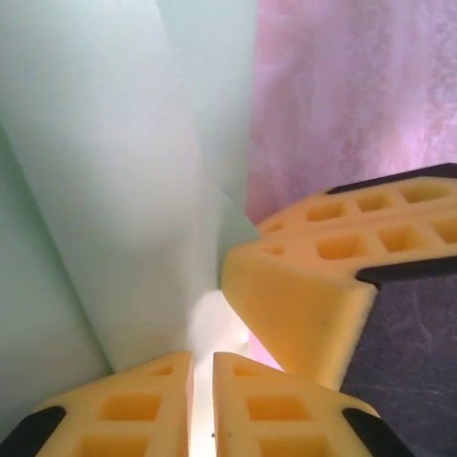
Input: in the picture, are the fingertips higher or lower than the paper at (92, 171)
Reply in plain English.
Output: The fingertips are lower in the picture.
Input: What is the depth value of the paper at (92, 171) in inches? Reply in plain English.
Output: I'd say 2.7 inches.
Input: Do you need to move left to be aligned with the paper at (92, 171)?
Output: yes
